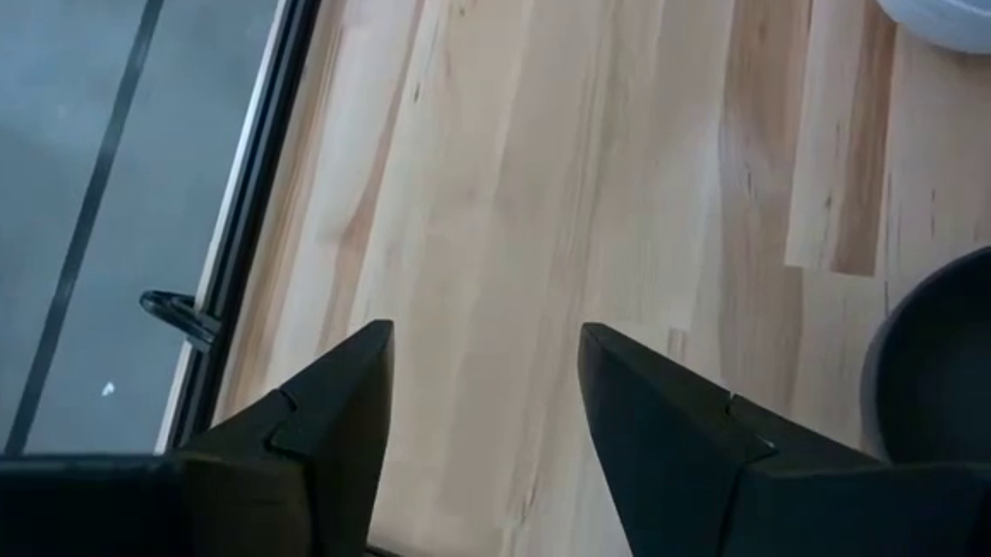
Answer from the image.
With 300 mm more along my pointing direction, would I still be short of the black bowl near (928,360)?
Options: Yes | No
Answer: No
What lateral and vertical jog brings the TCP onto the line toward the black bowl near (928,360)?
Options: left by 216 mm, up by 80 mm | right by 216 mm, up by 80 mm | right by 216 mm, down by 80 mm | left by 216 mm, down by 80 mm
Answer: right by 216 mm, down by 80 mm
